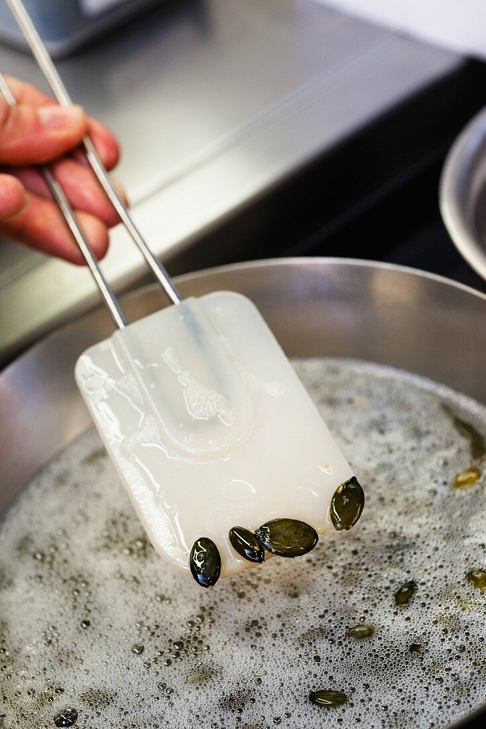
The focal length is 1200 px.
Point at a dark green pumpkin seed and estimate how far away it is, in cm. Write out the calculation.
Location: (288, 537)
Endpoints: (255, 533), (317, 540)
Size in pixels = sqrt((317 - 255)^2 + (540 - 533)^2) = 62 px
Physical size ≈ 1.3 cm
Distance from the camera = focal length * physical size / size in pixels = 1200 * 1.3 / 62 = 25.2 cm
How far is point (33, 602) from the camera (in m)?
0.275
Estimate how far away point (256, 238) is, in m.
0.350
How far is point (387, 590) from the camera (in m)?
0.267
